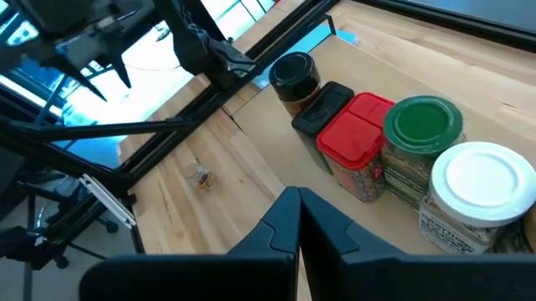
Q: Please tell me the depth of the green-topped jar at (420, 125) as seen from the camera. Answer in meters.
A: 0.171 m.
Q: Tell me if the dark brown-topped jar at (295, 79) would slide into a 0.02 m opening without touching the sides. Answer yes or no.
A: no
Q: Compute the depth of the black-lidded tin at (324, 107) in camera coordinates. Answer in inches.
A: The depth is 9.6 in.
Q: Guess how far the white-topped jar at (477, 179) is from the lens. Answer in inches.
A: Roughly 5.6 in.
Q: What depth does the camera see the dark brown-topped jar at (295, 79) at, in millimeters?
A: I'd estimate 239 mm.
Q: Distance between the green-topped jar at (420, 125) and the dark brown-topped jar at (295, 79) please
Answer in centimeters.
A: I get 11.1 cm.
